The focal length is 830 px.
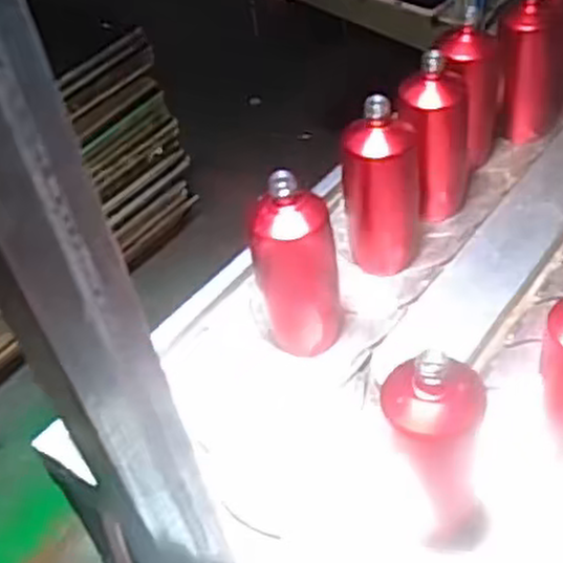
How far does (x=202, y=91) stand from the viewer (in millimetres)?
2318

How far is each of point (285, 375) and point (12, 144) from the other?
52.4 cm

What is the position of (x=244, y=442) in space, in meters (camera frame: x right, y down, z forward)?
(-0.036, 0.160, 0.823)

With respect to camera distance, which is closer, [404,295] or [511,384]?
[511,384]

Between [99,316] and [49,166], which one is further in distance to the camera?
[99,316]

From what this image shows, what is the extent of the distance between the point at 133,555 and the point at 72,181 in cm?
33.3

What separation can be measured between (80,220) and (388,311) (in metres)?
0.553

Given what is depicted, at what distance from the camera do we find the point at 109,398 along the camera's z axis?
470 millimetres

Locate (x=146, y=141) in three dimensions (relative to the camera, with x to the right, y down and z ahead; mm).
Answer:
(-297, -310, 1869)

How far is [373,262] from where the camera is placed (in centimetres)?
94.7

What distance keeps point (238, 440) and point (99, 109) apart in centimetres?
111.6

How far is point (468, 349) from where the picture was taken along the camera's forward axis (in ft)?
2.789

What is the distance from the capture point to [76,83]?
1713 millimetres

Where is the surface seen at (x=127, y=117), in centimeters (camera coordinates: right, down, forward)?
(-32.8, -35.0, 181.8)

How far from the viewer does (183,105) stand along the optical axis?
7.546 ft

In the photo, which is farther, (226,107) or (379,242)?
(226,107)

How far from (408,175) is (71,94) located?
1016mm

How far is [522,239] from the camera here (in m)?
0.945

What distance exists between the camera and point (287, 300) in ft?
2.731

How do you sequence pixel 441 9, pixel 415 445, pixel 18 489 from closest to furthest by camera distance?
pixel 415 445
pixel 441 9
pixel 18 489

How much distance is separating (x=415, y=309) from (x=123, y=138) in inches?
42.70

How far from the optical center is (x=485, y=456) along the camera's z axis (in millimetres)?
781

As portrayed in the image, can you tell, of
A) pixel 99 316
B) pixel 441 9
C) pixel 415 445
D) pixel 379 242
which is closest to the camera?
pixel 99 316
